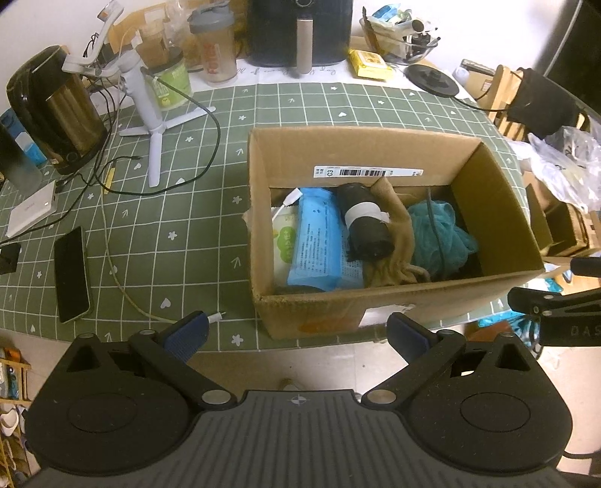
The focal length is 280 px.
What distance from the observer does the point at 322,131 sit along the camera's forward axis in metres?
0.243

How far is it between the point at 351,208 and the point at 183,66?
0.468 m

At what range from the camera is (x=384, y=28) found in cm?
47.7

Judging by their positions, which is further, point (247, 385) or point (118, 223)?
point (247, 385)

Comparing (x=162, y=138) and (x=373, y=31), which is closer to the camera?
(x=162, y=138)

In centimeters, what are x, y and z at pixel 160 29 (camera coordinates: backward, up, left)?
(-35.8, 42.2, 26.4)

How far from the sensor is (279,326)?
239mm

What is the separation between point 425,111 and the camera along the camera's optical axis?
51.8cm

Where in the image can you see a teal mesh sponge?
[439,233]

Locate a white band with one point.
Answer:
[361, 212]

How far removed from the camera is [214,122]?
47.7cm

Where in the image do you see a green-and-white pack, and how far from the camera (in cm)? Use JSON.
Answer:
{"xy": [284, 240], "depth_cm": 28.6}

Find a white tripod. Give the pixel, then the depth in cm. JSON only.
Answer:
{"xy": [150, 112], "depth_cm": 38.3}

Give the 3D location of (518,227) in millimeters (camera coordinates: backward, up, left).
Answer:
(-216, 23, -223)

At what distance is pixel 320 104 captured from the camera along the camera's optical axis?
0.506m

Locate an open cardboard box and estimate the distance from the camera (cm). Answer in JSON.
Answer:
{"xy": [495, 180], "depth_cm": 24.1}

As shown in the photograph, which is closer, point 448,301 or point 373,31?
point 448,301

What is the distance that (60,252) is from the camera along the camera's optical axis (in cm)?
34.7

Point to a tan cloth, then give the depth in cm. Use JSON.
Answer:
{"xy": [397, 233], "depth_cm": 27.3}

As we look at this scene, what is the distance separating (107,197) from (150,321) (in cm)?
24.9

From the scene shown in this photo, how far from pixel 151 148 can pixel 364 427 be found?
0.509 meters

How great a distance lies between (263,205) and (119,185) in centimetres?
33.7

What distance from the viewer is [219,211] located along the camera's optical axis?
39.2 centimetres
